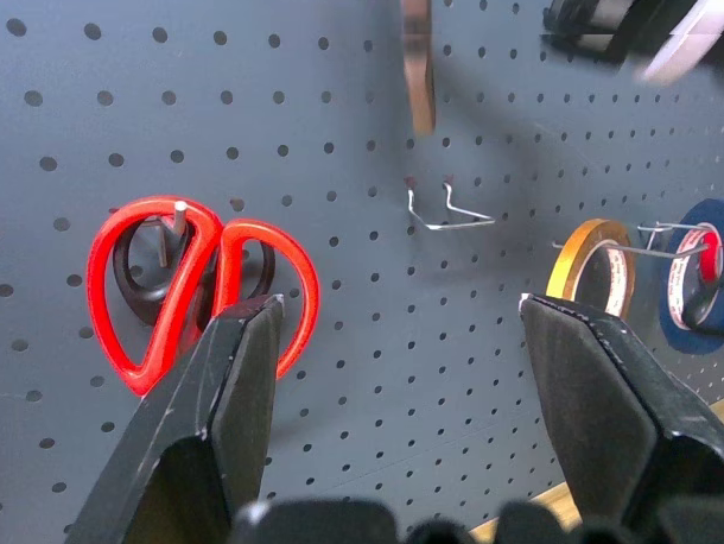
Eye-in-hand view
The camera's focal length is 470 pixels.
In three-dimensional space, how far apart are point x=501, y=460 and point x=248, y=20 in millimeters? 357 millimeters.
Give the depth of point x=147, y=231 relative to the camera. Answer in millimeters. 206 millimeters.
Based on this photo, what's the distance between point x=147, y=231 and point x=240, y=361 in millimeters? 154 millimeters.
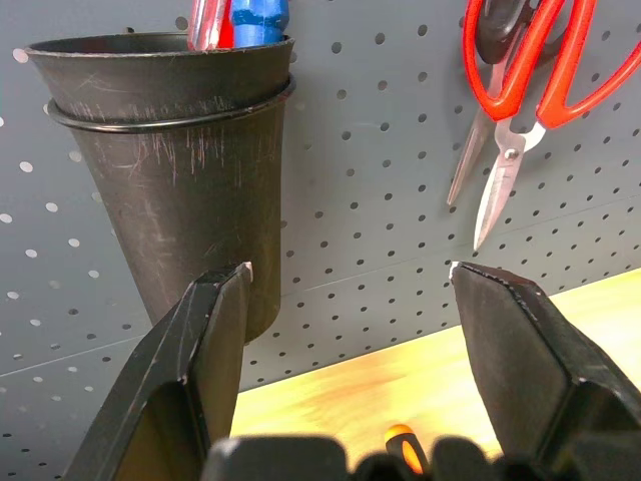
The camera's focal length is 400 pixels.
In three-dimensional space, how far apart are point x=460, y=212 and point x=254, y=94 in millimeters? 210 millimeters.
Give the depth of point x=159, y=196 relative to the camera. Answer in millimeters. 132 millimeters.
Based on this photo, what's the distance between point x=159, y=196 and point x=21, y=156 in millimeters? 123 millimeters.
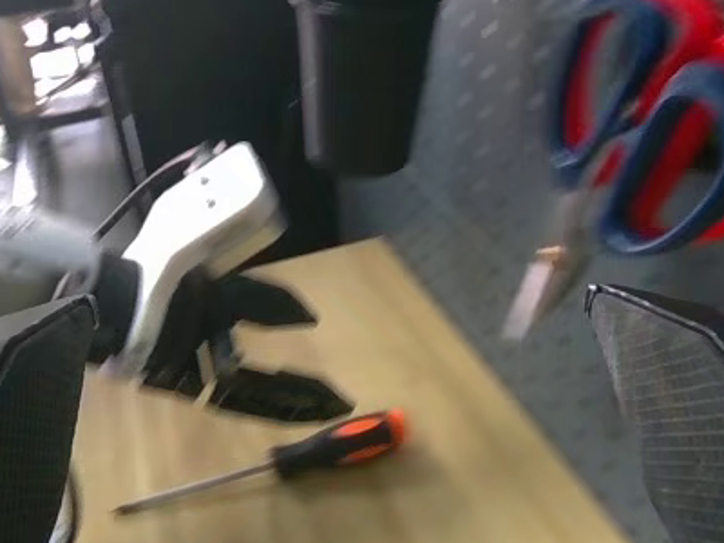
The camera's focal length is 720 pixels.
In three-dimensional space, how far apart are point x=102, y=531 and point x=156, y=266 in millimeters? 182 millimeters.
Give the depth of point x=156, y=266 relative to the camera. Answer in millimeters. 304 millimeters.
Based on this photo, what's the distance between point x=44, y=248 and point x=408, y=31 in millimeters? 207 millimeters.
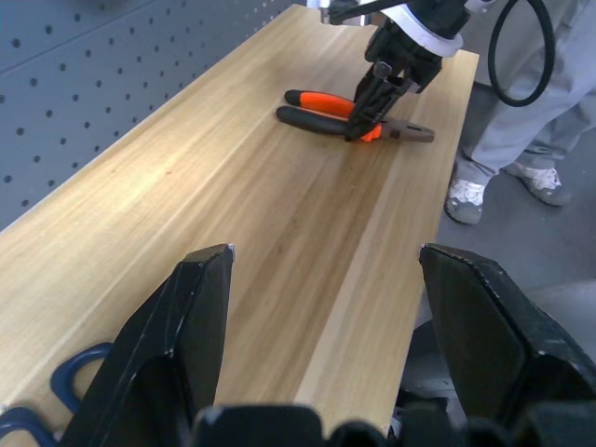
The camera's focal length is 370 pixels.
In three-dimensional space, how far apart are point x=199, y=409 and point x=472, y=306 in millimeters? 59 millimeters.
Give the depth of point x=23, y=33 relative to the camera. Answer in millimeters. 226 millimeters.
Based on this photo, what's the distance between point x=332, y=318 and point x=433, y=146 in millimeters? 222 millimeters.
